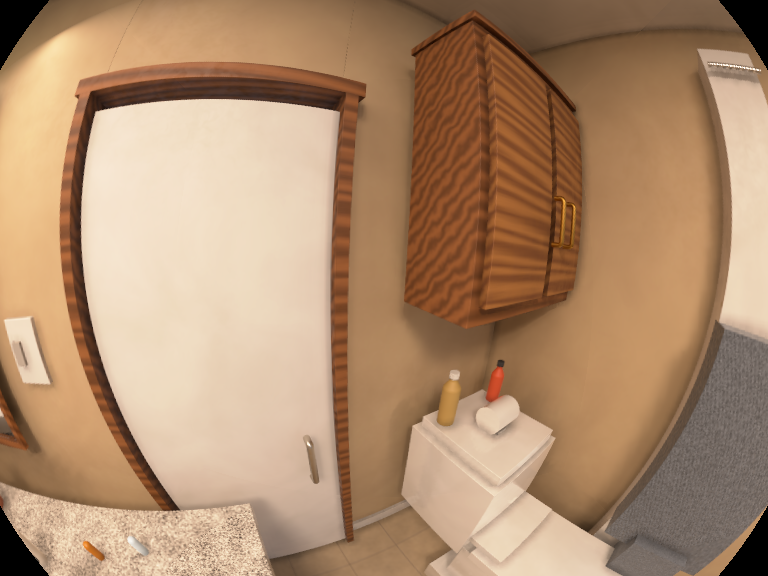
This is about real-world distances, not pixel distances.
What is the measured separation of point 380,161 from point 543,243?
0.561 meters

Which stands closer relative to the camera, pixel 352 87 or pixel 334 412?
pixel 352 87

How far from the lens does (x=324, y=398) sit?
0.787 meters

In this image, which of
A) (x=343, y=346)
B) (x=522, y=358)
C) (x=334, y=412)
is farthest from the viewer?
(x=522, y=358)

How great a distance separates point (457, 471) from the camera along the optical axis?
28.21 inches

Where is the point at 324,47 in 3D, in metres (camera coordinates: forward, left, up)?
(0.581, 0.188, 0.758)

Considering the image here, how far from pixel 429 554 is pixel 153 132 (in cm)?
212.3

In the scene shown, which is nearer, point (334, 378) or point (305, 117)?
point (305, 117)

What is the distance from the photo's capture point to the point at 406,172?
83.6 centimetres

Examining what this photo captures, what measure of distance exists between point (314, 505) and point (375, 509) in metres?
0.533

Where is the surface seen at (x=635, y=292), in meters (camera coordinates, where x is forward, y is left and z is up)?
(0.669, -0.926, -0.017)

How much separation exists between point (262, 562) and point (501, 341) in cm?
134.5

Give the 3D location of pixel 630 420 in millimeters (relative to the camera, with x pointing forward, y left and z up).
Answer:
(638, -984, -529)

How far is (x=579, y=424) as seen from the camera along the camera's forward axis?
2.775ft

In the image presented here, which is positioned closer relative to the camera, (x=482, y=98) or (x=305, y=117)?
(x=482, y=98)

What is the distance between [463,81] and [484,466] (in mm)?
1088

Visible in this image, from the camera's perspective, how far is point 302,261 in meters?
0.668

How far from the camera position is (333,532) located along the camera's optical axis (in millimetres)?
979

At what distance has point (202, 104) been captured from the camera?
1.414 feet

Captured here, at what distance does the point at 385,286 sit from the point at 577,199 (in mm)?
819

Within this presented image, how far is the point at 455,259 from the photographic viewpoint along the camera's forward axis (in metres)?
0.615

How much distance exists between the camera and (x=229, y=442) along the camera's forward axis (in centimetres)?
63.9

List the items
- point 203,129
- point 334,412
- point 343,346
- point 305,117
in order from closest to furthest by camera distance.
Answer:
point 203,129
point 305,117
point 343,346
point 334,412
